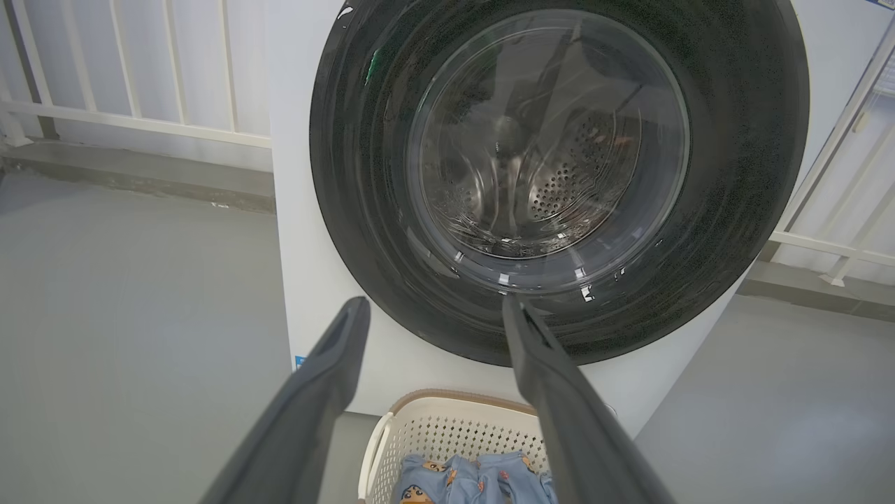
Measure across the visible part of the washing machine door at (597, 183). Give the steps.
Physical span ≈ 44.1 cm
Edge pixels: (314, 183), (793, 183)
Span in pixels = 793 - 314 = 479 px
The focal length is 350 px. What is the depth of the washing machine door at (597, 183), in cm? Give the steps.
Depth = focal length · physical span / span in pixels = 350 · 44.1 / 479 = 32.2 cm
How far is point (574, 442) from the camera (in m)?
0.066
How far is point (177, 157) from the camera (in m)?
1.194
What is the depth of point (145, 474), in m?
0.432
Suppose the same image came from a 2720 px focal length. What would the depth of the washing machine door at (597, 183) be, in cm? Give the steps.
Depth = focal length · physical span / span in pixels = 2720 · 44.1 / 479 = 250.4 cm
